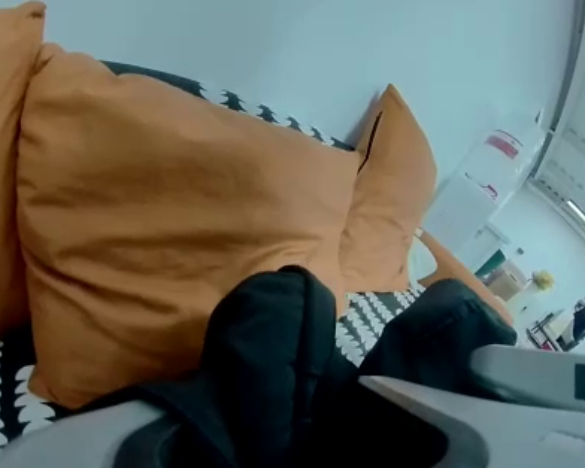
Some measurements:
Query: If I'm looking through this camera, how far away is pixel (220, 261), in centimeters? Number only.
Result: 26.3
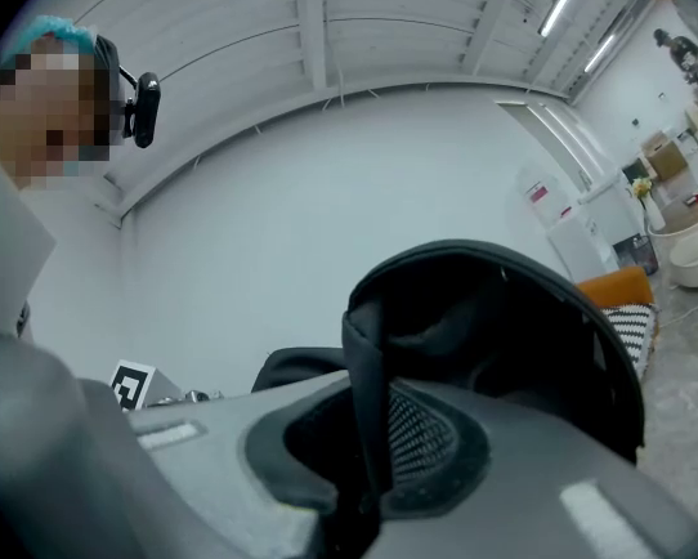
Query: If I'm looking through this camera, how far away is pixel (326, 241), in centimeters? Number only.
Result: 113.9
